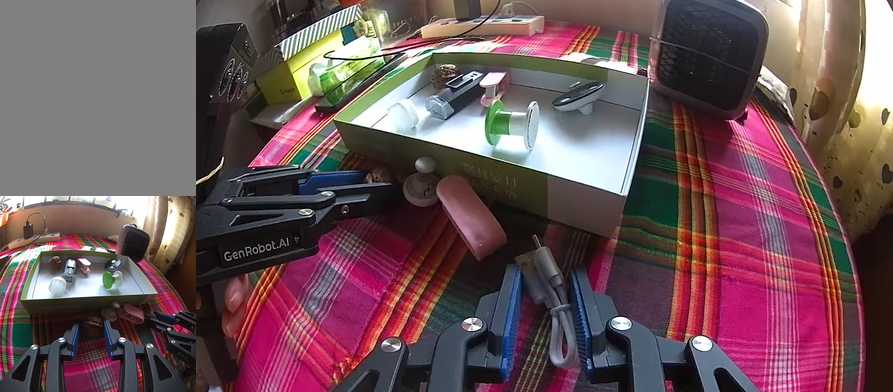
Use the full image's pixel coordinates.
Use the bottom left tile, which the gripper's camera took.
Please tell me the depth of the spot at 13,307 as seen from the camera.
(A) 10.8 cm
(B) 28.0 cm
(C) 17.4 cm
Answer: (A) 10.8 cm
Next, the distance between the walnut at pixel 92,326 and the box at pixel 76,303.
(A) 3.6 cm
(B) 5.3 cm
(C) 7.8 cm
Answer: (A) 3.6 cm
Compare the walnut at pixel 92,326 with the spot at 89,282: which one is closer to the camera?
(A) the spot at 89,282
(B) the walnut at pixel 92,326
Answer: (B) the walnut at pixel 92,326
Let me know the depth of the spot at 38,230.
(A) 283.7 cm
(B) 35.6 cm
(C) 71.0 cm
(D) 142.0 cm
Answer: (B) 35.6 cm
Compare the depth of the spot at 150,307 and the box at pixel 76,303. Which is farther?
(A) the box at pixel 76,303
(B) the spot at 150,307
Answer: (B) the spot at 150,307
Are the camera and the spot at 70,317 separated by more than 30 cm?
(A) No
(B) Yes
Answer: (A) No
